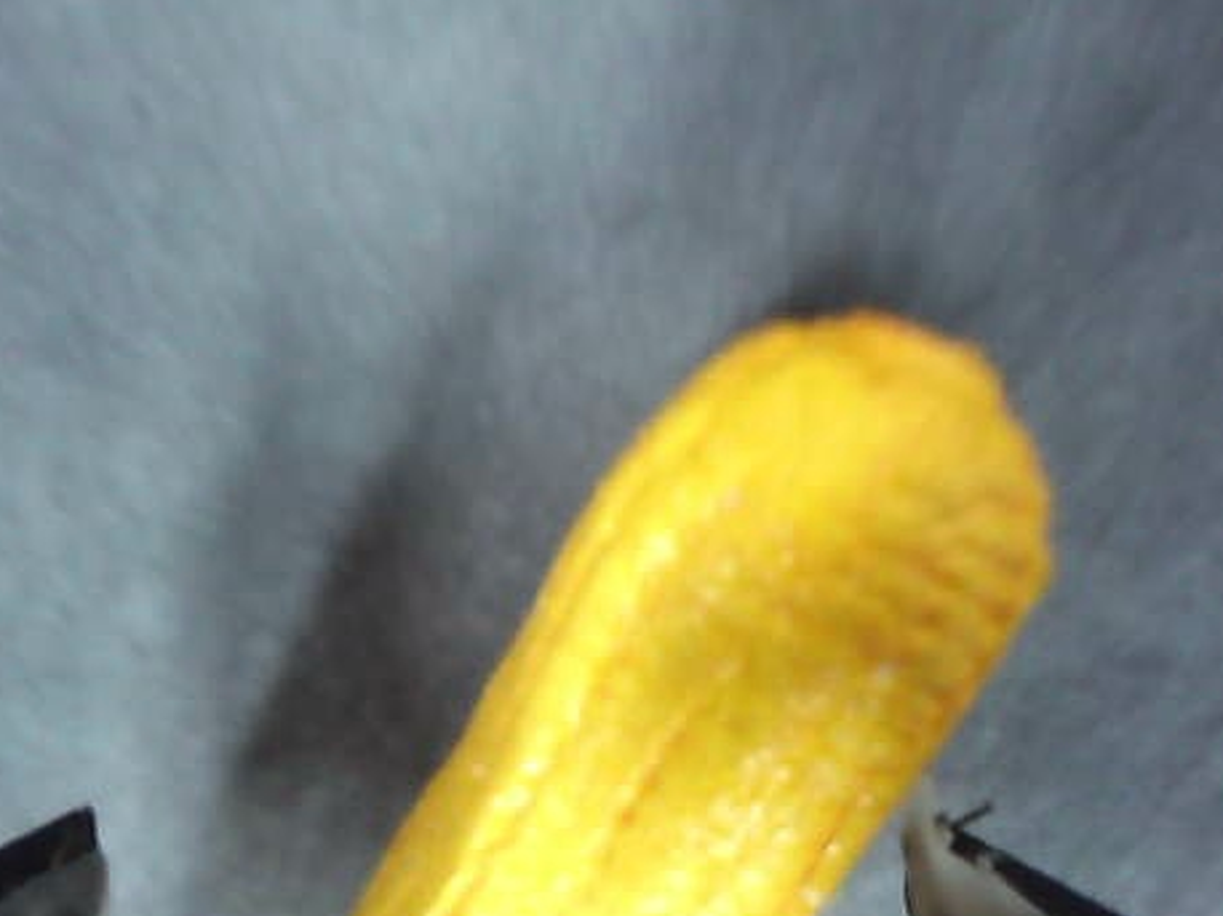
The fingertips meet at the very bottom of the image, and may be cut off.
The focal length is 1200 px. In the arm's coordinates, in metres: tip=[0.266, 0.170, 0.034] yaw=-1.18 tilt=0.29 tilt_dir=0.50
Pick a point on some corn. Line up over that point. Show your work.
Corn: pixel (668, 829)
Where the gripper would land: (525, 899)
Gap right in the image ≈ 0.014 m
Gap up in the image ≈ 0.010 m
Image right, in the arm's axes = (cos(yaw), sin(yaw)) = (cos(-1.18), sin(-1.18)) = (0.381, -0.925)
Image up, in the arm's axes = (-sin(yaw), cos(yaw)) = (0.925, 0.381)
Move = gap right · image right + gap up · image up = 0.014 · (0.381, -0.925) + 0.010 · (0.925, 0.381) = (0.015, -0.009) m
New position = tip + move = (0.266, 0.170) + (0.015, -0.009) = (0.281, 0.161) m
Distance to move = √(0.015² + (-0.009)²) = 0.017 m
Lined up before moving (within 0.02 m)? 0.017 < 0.02, so yes
